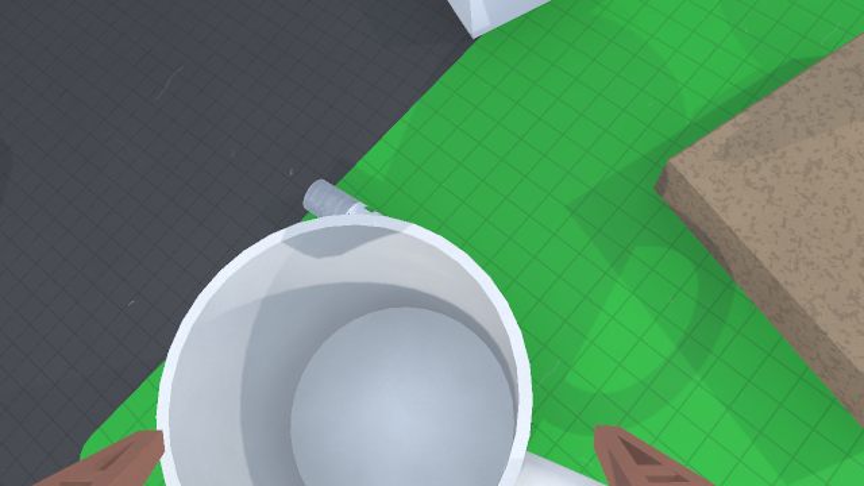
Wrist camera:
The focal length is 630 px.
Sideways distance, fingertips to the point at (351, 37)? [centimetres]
2.5 cm to the left.

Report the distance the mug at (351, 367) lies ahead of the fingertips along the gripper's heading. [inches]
4.1 in.

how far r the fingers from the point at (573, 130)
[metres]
0.176 m.

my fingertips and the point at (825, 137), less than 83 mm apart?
No.

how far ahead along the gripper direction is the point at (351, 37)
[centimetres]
19.3 cm.

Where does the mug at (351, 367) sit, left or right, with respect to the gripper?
Left.

